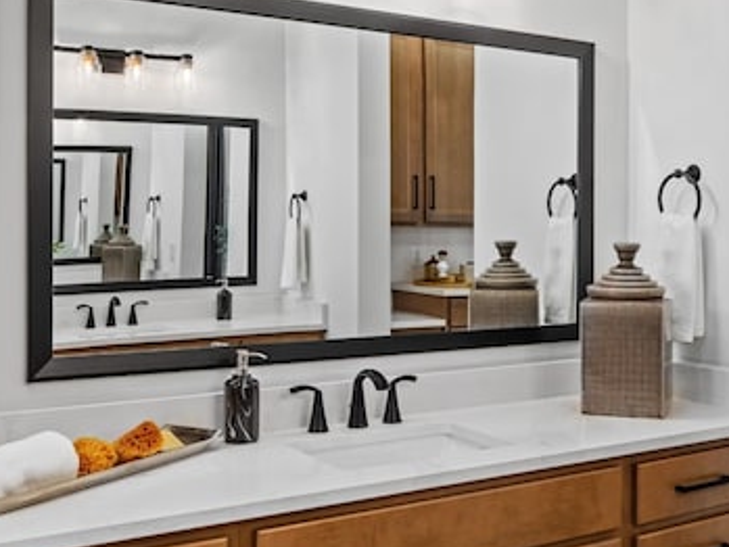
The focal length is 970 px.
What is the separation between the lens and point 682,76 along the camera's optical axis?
256cm

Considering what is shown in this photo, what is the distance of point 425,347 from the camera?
7.99 feet

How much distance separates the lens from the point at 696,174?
2517 millimetres

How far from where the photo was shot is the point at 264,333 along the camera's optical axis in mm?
2242

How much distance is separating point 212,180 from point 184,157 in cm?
8

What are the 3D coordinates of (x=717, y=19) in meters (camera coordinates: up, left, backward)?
(0.67, -0.93, -2.46)

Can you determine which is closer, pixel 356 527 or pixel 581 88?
pixel 356 527

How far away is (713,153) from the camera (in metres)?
2.48

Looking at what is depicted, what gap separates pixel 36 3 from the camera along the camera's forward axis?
1.97 metres

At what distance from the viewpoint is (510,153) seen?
2.55 metres

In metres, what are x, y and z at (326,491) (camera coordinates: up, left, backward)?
(-0.38, 0.06, -1.72)

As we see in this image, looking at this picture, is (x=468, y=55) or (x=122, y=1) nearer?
(x=122, y=1)

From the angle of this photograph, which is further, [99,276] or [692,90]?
[692,90]

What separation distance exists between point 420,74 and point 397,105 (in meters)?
0.10

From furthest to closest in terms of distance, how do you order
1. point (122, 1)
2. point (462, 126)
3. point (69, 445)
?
point (462, 126) → point (122, 1) → point (69, 445)

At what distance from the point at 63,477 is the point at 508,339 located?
1231mm

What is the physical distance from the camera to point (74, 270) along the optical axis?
205 centimetres

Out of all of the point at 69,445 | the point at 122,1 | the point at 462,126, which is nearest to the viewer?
the point at 69,445

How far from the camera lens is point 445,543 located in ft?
6.07

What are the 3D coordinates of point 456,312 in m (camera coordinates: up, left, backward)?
(-0.10, -0.24, -2.48)

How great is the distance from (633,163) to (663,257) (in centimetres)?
35

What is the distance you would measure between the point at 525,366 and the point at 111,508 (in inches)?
49.7

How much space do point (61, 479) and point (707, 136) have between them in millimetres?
1755
